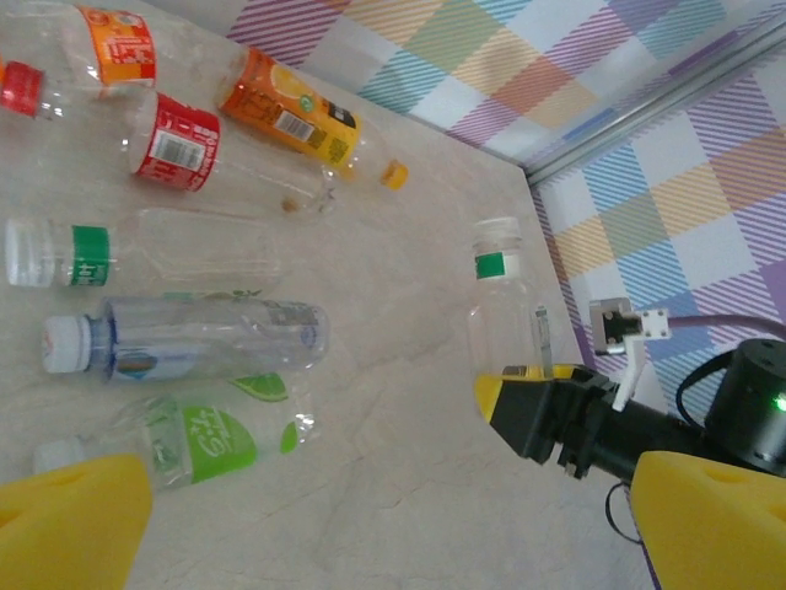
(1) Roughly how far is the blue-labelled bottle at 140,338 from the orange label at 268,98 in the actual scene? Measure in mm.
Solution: 244mm
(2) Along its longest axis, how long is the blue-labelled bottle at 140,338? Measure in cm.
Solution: 18.0cm
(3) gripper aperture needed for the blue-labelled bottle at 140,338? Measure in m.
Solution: 0.049m
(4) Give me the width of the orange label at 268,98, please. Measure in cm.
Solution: 5.5cm
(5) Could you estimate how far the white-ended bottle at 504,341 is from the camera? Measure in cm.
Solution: 38.3cm
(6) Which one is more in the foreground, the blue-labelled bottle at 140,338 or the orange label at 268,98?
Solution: the blue-labelled bottle
